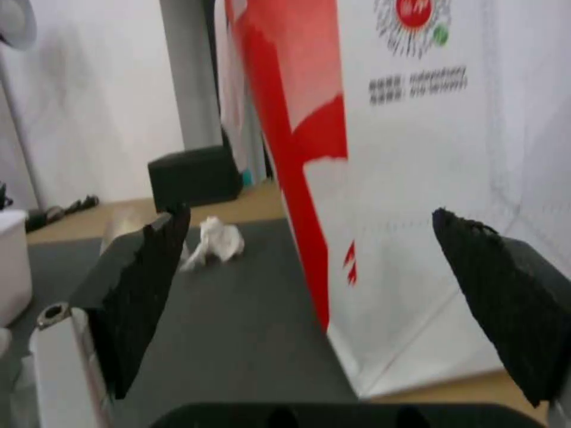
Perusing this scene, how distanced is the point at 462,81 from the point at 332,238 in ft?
0.361

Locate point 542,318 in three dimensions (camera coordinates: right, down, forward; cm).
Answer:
(6.7, 2.1, 7.5)

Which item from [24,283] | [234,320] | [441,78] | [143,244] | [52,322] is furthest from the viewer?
[24,283]

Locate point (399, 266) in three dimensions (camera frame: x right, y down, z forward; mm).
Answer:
(76, 26, 195)

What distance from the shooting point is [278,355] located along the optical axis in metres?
0.260

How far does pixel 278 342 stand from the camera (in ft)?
0.896

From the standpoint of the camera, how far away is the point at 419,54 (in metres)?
0.180

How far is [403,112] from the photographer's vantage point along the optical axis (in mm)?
186

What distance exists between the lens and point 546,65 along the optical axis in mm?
168

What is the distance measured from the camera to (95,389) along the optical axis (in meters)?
0.062

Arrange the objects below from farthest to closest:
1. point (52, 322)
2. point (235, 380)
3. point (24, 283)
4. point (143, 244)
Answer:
point (24, 283)
point (235, 380)
point (143, 244)
point (52, 322)

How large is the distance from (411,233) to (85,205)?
98.3cm

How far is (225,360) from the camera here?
26.9cm

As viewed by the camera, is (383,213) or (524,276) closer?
(524,276)

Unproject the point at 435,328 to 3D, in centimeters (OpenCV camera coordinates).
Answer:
(10.0, 5.8, 19.4)

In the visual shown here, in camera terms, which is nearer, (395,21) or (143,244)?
(143,244)

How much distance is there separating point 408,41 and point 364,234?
0.315 ft

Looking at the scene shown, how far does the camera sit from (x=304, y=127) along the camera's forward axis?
0.206m

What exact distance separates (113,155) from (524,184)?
0.981 meters

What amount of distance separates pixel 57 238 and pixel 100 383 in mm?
780

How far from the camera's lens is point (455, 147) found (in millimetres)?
181

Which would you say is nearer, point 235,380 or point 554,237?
point 554,237

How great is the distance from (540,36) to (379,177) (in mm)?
107
